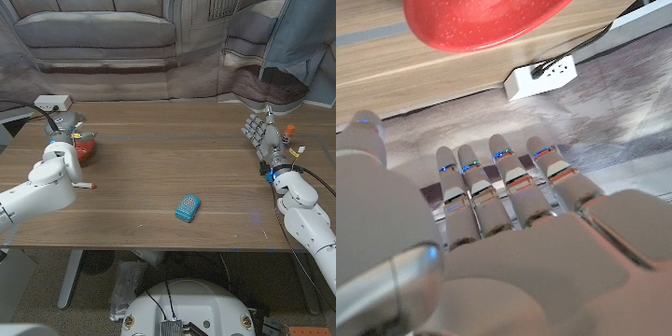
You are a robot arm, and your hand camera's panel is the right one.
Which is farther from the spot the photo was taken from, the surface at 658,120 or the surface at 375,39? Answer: the surface at 658,120
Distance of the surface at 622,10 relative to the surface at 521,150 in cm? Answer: 27.4 cm
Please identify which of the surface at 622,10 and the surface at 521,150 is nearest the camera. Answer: the surface at 622,10
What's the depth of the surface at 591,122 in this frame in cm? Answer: 62.5 cm
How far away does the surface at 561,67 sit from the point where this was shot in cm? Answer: 54.5 cm
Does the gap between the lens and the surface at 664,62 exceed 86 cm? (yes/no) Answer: no
